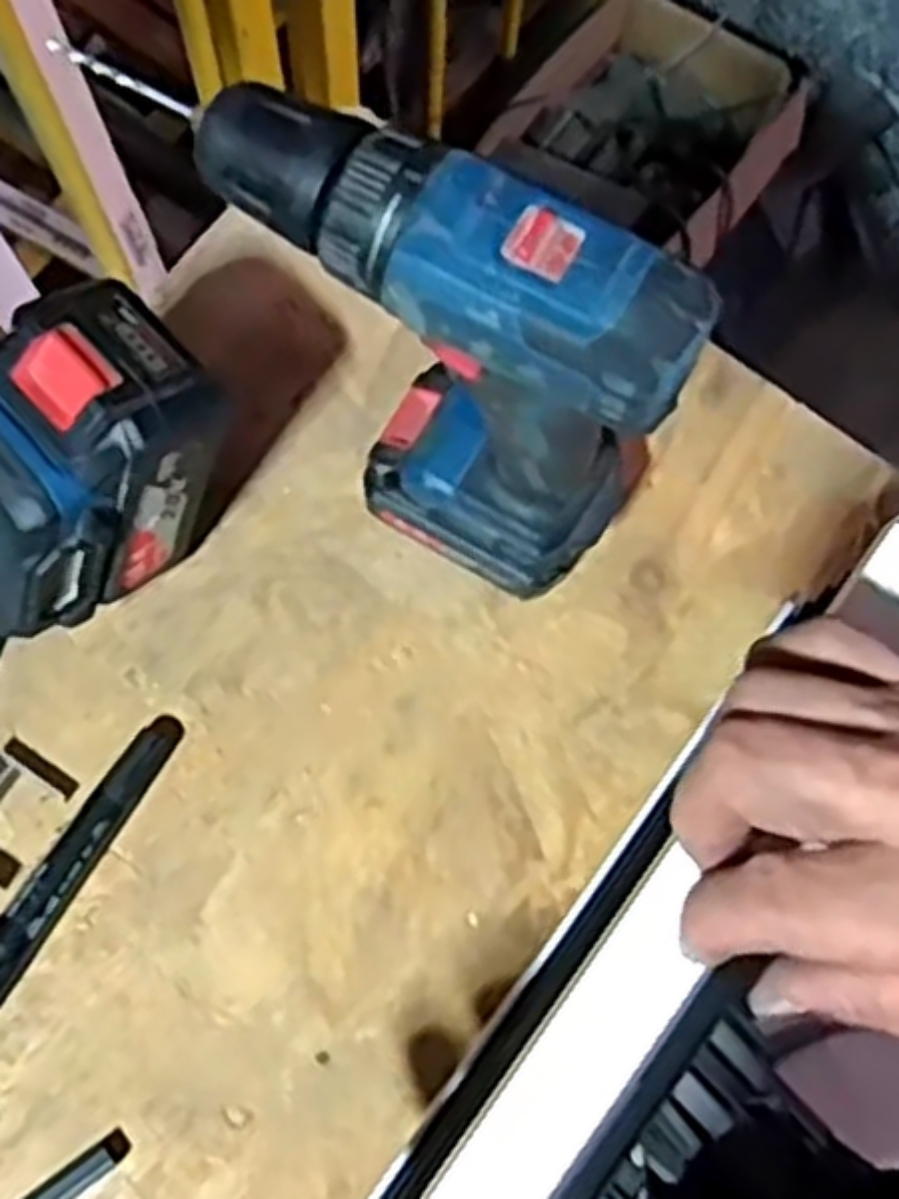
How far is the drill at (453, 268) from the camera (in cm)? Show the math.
Edges: (193, 111), (697, 363)
True size ≈ 19.4 cm
Apparent size = √((697 − 193)² + (363 − 111)²) = 563 px
Focal length ≈ 1260 px
Distance = focal length × true size ÷ apparent size = 1260 × 19.4 ÷ 563 = 43.4 cm
